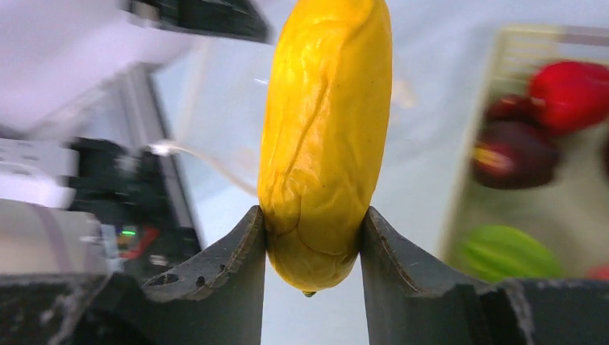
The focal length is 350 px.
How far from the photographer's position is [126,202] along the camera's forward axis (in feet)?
1.45

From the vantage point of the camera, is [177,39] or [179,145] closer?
[179,145]

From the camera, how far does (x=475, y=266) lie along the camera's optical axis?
0.33m

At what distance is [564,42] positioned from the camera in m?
0.36

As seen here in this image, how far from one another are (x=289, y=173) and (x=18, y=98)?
2.424 ft

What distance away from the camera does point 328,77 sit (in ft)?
0.34

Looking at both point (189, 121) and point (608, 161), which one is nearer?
point (608, 161)

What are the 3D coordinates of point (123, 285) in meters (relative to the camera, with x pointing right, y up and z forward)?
(-0.018, -0.011, 0.035)

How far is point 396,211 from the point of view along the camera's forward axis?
0.42 meters

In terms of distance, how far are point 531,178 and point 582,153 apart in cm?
9.9

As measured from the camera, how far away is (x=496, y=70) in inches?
16.12

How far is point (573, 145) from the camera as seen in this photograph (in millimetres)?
380

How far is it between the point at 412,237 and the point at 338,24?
0.34 metres

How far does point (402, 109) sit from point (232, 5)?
28.5 cm

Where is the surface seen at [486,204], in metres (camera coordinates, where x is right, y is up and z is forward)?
(0.208, -0.037, 0.386)

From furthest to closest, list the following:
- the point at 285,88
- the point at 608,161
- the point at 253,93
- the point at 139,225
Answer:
the point at 253,93, the point at 139,225, the point at 608,161, the point at 285,88

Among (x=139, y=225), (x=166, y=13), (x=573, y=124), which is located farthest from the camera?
(x=139, y=225)

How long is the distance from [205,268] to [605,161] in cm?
41.0

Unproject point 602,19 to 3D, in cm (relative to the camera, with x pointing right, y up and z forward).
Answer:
(38.4, 19.6, 42.8)

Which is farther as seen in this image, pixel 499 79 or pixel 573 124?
pixel 499 79

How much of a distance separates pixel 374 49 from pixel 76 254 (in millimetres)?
596

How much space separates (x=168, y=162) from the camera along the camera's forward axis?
54.9 centimetres

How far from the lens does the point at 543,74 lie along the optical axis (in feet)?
1.17
